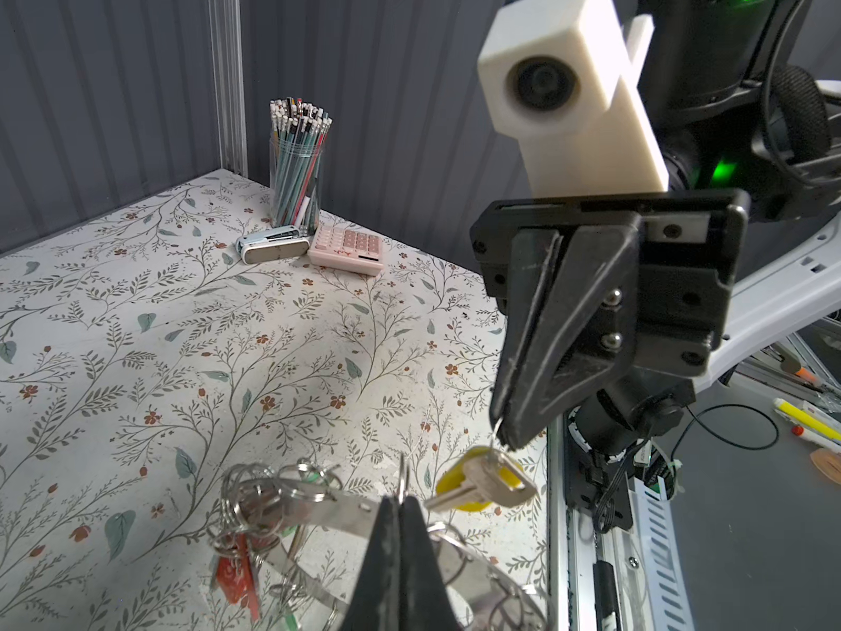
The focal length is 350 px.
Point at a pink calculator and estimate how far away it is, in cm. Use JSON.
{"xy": [342, 248], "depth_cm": 58.5}
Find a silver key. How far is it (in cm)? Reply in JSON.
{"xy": [482, 487], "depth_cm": 12.9}
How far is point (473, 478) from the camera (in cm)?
13.0
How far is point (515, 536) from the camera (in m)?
0.347
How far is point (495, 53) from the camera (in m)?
0.101
